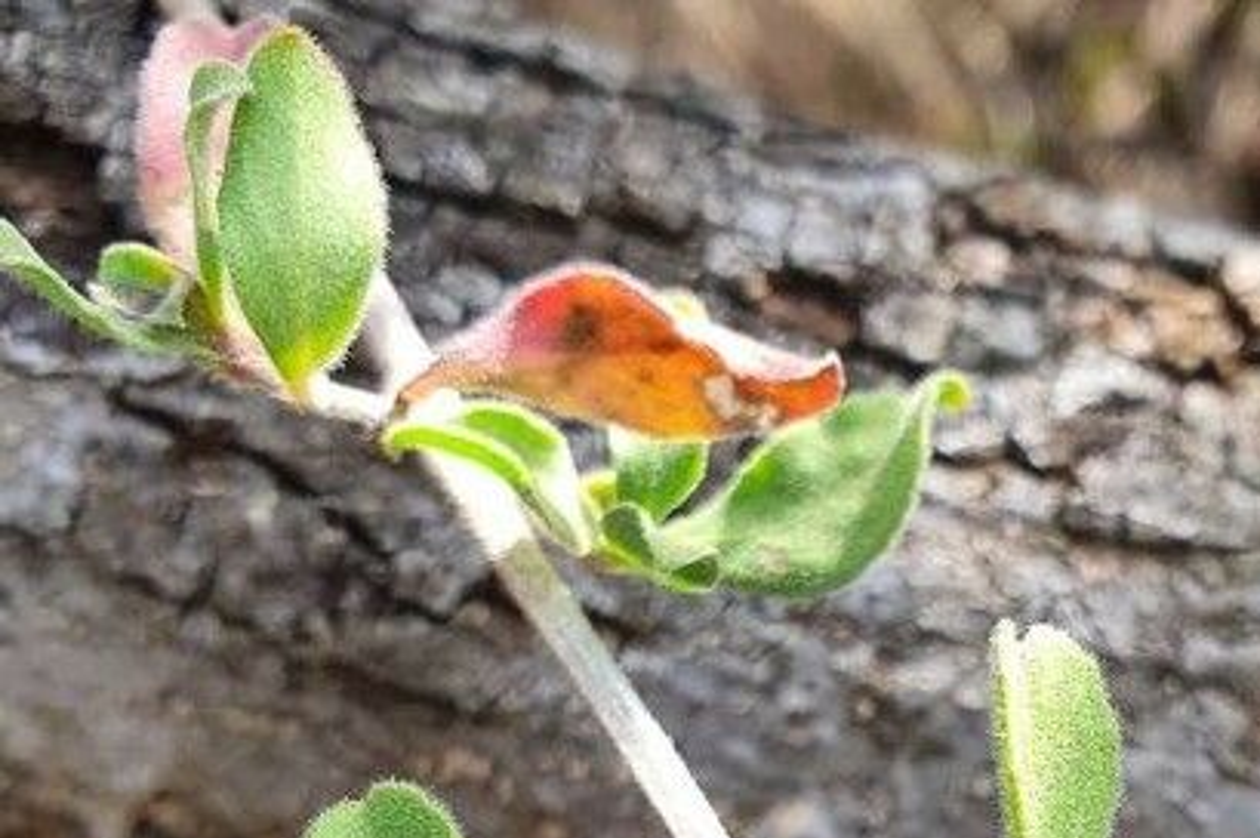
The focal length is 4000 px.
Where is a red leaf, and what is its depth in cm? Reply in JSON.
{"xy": [630, 362], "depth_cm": 20.3}
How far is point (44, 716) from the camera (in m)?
0.237
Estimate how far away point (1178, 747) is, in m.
0.248
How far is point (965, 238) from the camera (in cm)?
25.4
